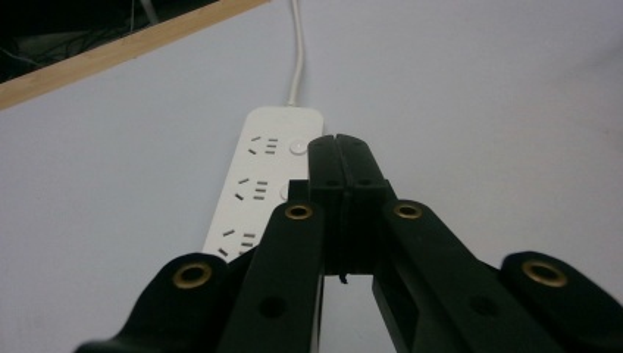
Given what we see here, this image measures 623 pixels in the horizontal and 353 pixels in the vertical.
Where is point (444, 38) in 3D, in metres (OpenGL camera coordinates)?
(0.161, 0.168, -0.386)

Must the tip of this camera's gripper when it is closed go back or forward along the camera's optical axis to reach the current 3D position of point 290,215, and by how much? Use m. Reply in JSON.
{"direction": "back", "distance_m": 0.035}

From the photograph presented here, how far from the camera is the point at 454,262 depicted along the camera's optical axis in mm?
61

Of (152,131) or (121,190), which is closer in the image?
(121,190)

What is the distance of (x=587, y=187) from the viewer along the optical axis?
9.90 inches

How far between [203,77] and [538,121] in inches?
14.01

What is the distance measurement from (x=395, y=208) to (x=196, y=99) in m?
0.324

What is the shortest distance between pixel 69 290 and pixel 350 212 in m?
0.247

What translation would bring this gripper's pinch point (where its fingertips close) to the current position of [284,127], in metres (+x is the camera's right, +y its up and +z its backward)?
(-0.033, 0.044, -0.161)

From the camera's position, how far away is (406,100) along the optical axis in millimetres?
326

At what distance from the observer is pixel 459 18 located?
0.412 metres

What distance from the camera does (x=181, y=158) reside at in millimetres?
299

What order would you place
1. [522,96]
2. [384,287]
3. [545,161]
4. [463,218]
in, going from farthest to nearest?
[522,96] → [545,161] → [463,218] → [384,287]

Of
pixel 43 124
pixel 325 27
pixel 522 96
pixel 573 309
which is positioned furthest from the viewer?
pixel 325 27

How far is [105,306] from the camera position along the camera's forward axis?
220mm

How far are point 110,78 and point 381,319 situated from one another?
0.405 metres

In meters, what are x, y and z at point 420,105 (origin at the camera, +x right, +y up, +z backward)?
(0.110, 0.072, -0.321)

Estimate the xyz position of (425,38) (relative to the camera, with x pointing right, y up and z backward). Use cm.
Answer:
(13.9, 16.9, -38.9)

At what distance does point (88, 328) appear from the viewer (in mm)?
212

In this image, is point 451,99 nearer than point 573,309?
No

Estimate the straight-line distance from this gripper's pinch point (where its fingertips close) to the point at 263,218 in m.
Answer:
0.121

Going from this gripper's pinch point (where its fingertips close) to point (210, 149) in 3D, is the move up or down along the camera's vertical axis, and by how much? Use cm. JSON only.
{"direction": "up", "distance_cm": 2.8}

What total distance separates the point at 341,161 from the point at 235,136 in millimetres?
231

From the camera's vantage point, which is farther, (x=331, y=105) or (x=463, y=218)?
(x=331, y=105)

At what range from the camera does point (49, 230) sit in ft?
0.861

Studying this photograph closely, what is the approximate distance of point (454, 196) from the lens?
0.838ft

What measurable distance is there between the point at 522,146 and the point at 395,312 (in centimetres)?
27.4
